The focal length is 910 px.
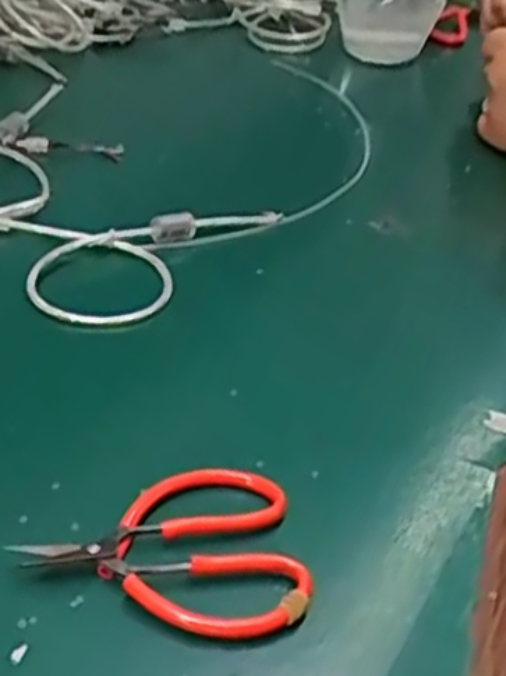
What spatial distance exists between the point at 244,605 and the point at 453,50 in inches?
26.09

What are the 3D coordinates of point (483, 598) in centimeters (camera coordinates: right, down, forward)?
(9.2, 10.5, 36.9)

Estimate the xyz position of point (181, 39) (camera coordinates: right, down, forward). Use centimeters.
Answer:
(-6.6, -26.5, 84.7)

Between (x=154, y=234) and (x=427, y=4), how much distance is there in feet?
1.305

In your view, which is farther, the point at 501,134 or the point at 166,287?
the point at 501,134

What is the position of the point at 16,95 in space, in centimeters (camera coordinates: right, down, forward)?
(-19.7, -19.9, 76.1)

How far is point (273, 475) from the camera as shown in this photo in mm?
416

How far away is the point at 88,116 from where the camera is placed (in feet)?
2.775

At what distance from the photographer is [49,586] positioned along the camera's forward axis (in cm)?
35.2

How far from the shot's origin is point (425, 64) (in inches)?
34.02

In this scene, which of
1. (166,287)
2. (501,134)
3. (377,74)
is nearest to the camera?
(166,287)

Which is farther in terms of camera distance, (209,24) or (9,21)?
(209,24)

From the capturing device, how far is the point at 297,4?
903mm

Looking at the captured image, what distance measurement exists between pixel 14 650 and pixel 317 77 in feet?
1.940

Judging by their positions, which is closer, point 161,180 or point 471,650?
point 471,650

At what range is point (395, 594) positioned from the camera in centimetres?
36.4

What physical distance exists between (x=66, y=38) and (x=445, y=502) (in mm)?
573

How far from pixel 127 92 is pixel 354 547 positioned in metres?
0.569

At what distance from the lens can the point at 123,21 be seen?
84.5cm

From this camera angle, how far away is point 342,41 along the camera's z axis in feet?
2.756

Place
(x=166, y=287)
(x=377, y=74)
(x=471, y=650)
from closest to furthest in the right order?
(x=471, y=650)
(x=166, y=287)
(x=377, y=74)

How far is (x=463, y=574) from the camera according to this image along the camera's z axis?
37.7cm

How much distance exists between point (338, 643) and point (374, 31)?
613 mm
